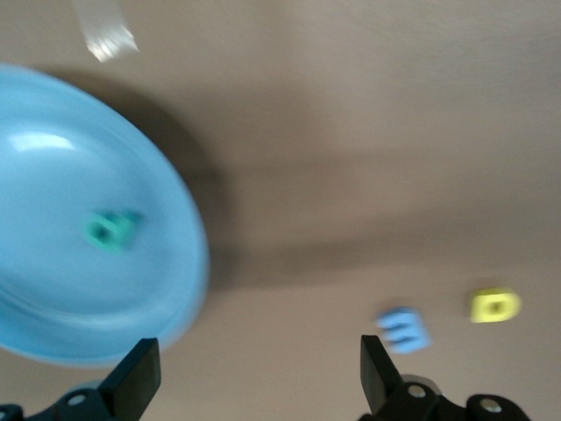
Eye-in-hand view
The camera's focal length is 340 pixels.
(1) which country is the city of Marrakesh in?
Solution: Morocco
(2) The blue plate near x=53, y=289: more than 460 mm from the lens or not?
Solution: no
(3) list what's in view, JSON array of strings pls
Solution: ["blue plate", "green letter-shaped piece", "blue letter-shaped piece", "yellow letter-shaped piece", "piece of clear tape", "black gripper fingers", "beige surface"]
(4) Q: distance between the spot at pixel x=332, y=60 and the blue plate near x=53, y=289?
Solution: Around 245 mm.
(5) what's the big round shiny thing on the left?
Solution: It's a light blue plate or shallow dish.
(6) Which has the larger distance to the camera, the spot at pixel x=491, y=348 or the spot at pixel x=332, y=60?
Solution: That would be the spot at pixel x=491, y=348.
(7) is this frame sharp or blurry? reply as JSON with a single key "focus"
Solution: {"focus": "blurry"}
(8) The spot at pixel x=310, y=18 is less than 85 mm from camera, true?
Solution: no
